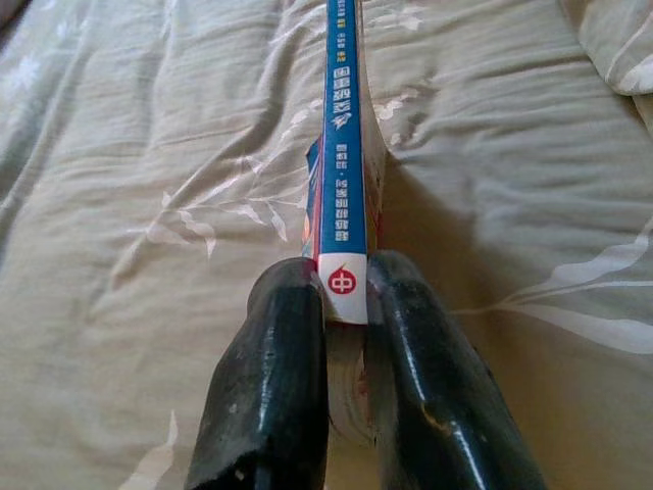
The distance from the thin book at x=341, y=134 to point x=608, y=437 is 14.6 cm.
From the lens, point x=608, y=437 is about 14.8 cm away.
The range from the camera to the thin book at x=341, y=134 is 12.3 cm.
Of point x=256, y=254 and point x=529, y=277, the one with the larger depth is point x=256, y=254.
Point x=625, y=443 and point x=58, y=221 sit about 36.4 cm from each other.
